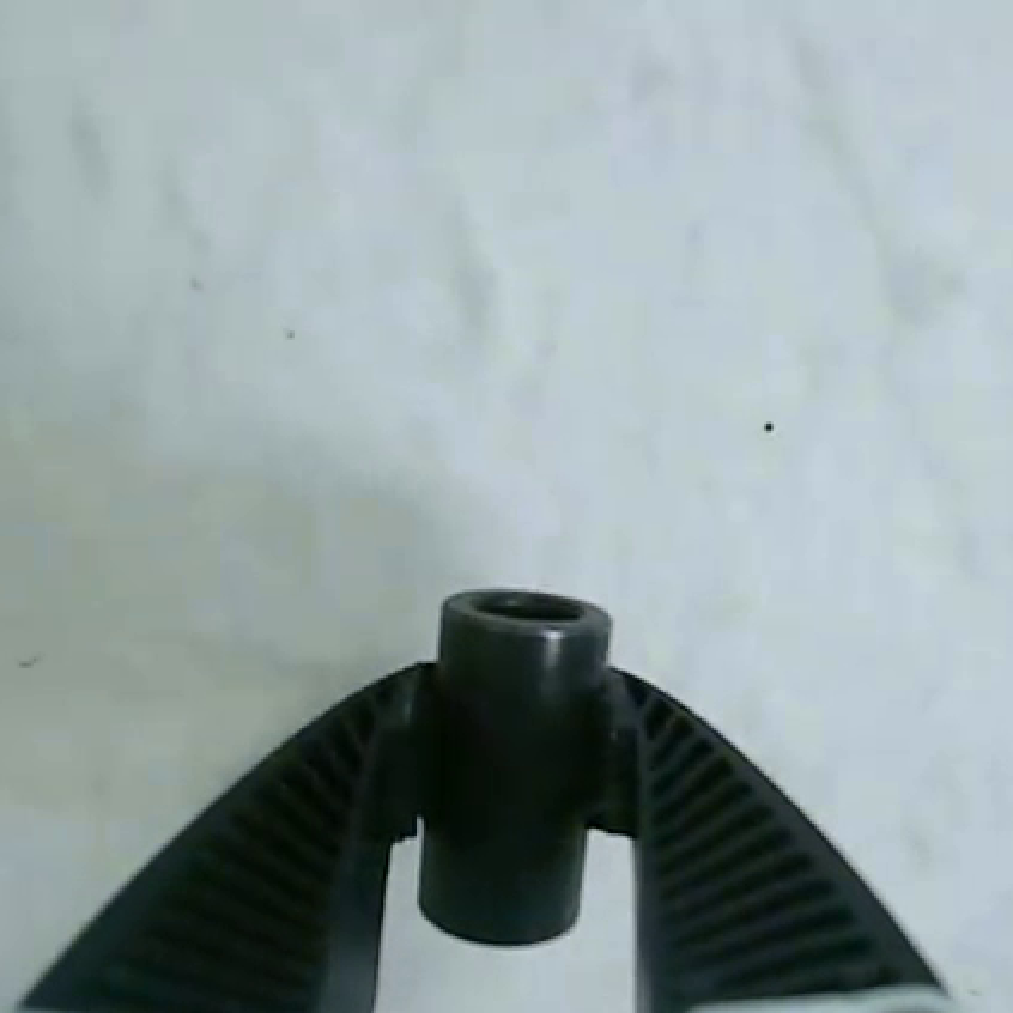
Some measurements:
What's the distance to the black sleeve from the camera position? Tell me briefly.
=> Looking through the camera, the black sleeve is about 12 cm away.
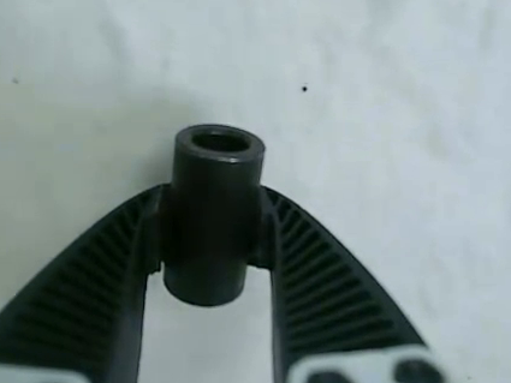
What's the distance to the black sleeve from the camera position? Tell me briefly.
=> Looking through the camera, the black sleeve is about 11 cm away.
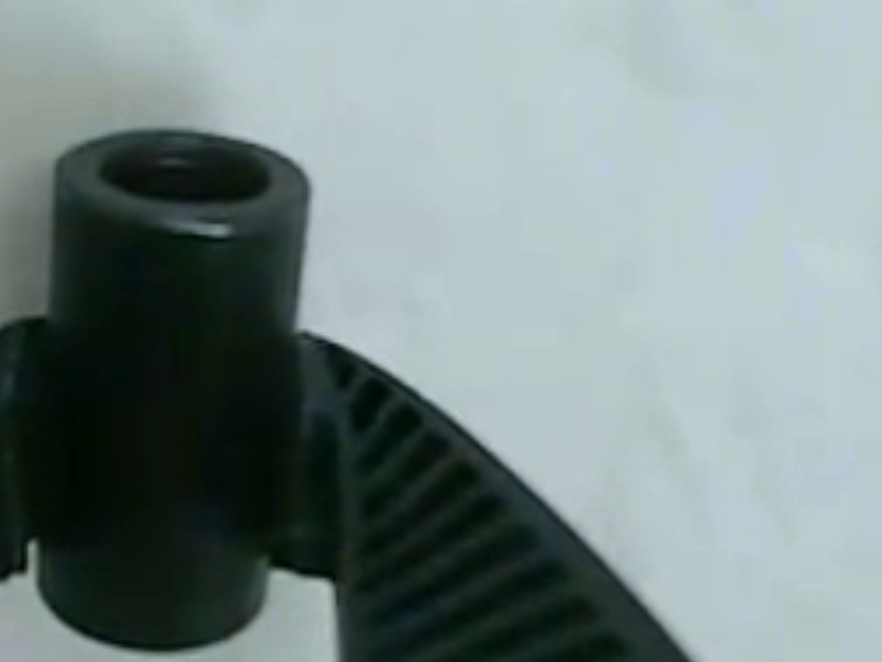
What's the distance to the short black tubular sleeve from the camera position? Tell me briefly.
=> Looking through the camera, the short black tubular sleeve is about 11 cm away.
